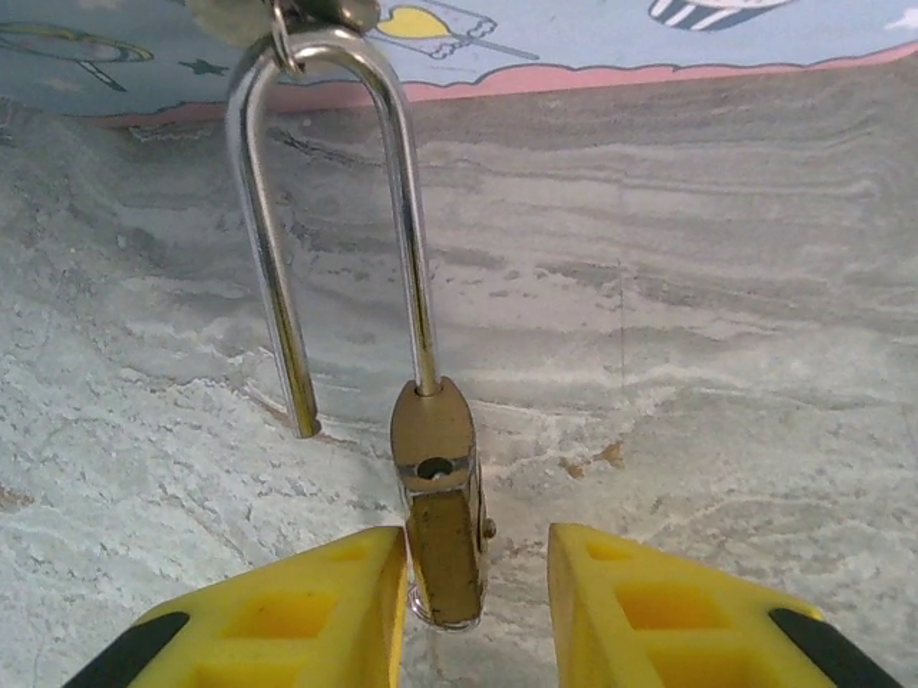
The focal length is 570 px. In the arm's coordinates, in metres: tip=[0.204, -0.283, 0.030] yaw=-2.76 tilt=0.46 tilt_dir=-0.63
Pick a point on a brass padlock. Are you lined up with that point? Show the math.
Brass padlock: at (435, 457)
Where the gripper would land: (475, 553)
Gap right in the picture ~ -0.005 m
Gap up in the picture ~ 0.018 m
Picture right, in the arm's axes = (cos(yaw), sin(yaw)) = (cos(-2.76), sin(-2.76)) = (-0.928, -0.372)
Picture up, in the arm's axes = (-sin(yaw), cos(yaw)) = (0.372, -0.928)
Move = gap right * picture right + gap up * picture up = -0.005 * (-0.928, -0.372) + 0.018 * (0.372, -0.928) = (0.011, -0.015) m
Goal = tip + move = (0.204, -0.283) + (0.011, -0.015) = (0.215, -0.298) m
Length of the move = sqrt(0.011**2 + (-0.015)**2) = 0.019 m
Lined up (within 0.02 m)? 0.019 < 0.02, so yes
